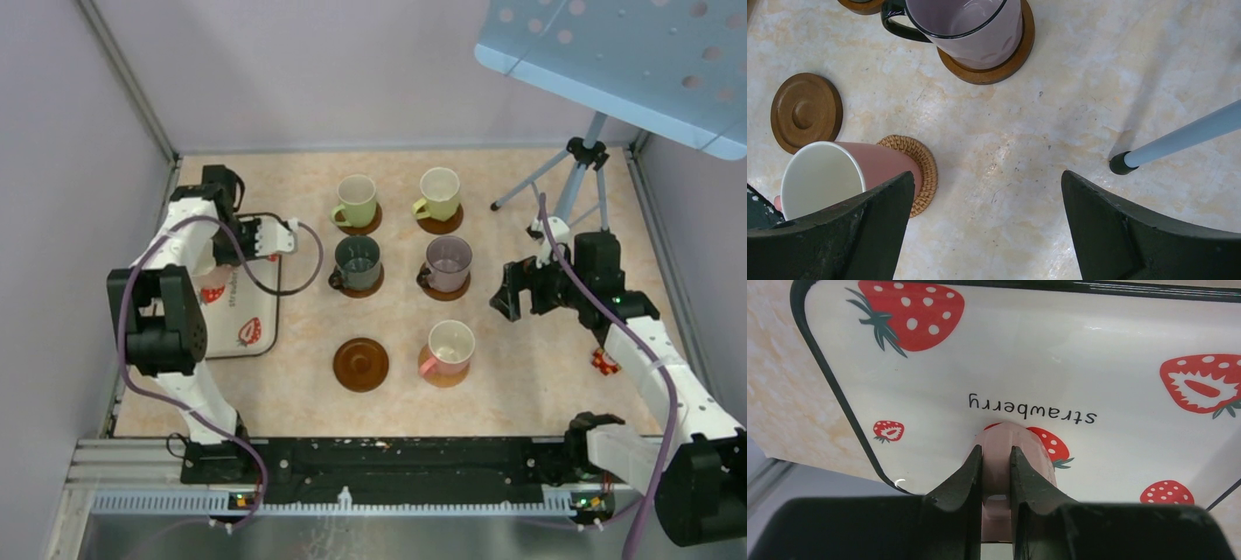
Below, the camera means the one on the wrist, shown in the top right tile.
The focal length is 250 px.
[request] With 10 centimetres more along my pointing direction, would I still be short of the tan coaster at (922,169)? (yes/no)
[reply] No.
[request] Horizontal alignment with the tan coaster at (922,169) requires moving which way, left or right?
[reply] Left.
